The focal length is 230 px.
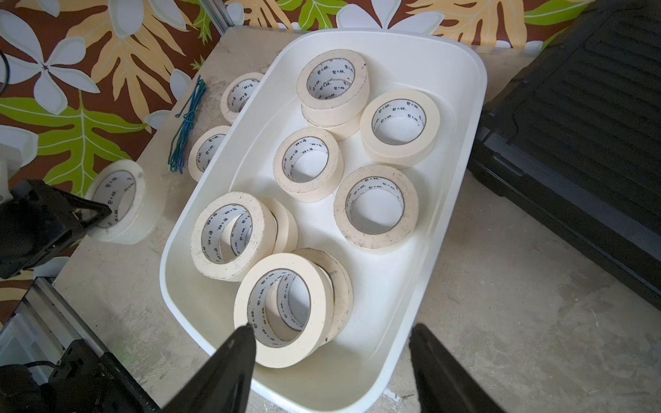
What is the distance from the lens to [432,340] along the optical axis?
82 mm

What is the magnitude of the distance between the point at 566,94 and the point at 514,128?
7.0cm

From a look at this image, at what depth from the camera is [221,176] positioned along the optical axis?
366 mm

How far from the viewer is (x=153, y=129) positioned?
60.4 cm

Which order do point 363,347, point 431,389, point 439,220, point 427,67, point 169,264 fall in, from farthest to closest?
point 427,67, point 169,264, point 363,347, point 439,220, point 431,389

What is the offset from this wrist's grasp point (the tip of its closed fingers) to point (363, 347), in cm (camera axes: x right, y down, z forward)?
(4.3, 11.7, 20.0)

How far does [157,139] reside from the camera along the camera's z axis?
55.2cm

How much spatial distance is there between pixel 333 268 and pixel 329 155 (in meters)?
0.163

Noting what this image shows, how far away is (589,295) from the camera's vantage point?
0.263 metres

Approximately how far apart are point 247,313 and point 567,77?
0.461 m

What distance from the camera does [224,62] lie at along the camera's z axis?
1.924 ft

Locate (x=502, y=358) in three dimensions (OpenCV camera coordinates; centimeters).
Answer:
(19.8, 16.2, 26.4)

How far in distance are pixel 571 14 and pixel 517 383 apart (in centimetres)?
48.9

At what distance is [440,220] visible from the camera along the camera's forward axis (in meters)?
0.241

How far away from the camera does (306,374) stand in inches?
10.67

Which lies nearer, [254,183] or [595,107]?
[595,107]

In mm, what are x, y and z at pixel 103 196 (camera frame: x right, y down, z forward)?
(-340, -13, 349)

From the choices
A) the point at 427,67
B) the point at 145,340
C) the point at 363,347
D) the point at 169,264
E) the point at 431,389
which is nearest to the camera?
the point at 431,389

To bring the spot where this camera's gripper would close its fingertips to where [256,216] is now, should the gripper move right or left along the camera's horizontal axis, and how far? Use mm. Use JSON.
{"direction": "left", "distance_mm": 100}

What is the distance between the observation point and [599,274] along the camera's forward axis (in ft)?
0.876

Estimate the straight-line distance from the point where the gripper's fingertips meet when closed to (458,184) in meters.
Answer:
0.219

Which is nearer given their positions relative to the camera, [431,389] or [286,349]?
[431,389]

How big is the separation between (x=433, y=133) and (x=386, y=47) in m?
0.153

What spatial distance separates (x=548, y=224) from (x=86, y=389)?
67.7 cm

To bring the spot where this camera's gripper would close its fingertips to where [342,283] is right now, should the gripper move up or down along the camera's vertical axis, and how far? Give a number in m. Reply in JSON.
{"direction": "down", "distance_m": 0.042}

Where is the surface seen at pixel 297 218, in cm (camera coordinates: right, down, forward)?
(-5.2, 1.9, 38.5)

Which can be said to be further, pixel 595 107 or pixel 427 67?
pixel 427 67
